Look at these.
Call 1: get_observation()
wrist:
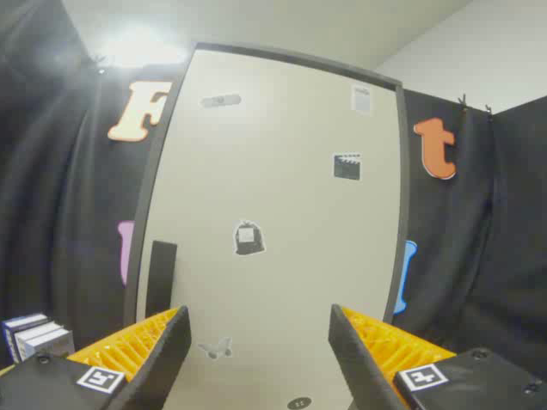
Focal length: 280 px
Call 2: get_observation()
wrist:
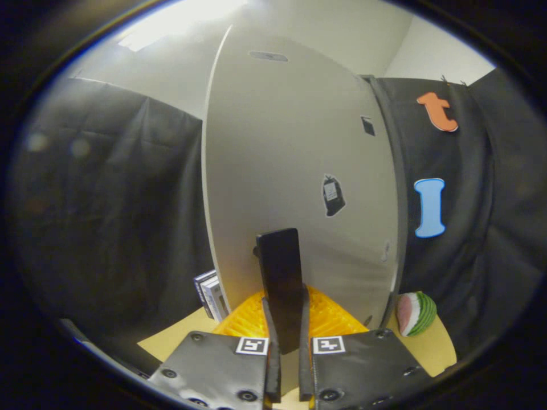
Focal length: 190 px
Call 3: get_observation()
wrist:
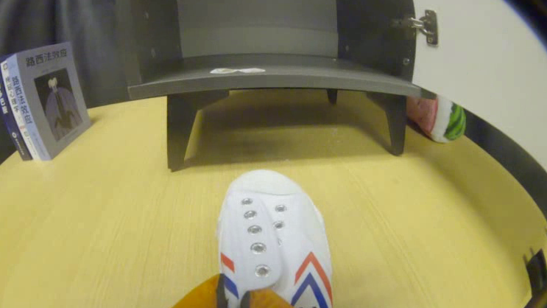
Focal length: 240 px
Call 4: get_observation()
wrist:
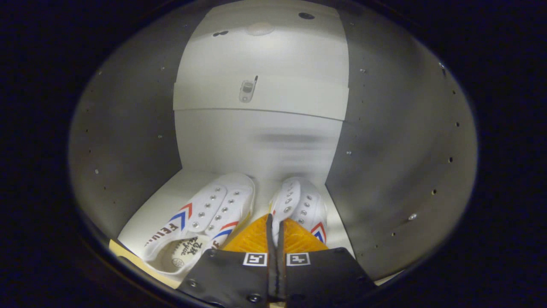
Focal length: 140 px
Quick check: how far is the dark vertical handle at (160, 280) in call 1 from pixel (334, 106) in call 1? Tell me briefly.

Roughly 38.0 centimetres in a straight line.

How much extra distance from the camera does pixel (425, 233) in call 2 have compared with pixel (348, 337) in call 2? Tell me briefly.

56.5 centimetres more distance.

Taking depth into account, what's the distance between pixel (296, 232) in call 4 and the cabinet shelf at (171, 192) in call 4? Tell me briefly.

~23.4 centimetres

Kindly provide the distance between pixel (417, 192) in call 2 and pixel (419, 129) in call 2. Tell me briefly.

Roughly 34.9 centimetres in a straight line.

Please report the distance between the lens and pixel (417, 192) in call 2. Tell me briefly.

Roughly 64.4 centimetres from the viewpoint.

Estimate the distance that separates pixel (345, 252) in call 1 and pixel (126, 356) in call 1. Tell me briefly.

~34.0 centimetres

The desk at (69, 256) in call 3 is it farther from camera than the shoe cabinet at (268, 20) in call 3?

nope

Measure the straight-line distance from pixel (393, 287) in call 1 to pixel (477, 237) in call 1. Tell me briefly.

82.1 centimetres

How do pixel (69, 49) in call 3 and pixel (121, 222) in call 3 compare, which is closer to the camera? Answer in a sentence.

That's pixel (121, 222) in call 3.

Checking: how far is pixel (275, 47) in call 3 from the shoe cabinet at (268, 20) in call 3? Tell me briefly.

Estimated: 7.2 centimetres.

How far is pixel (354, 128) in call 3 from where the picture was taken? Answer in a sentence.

Its depth is about 42.2 centimetres.

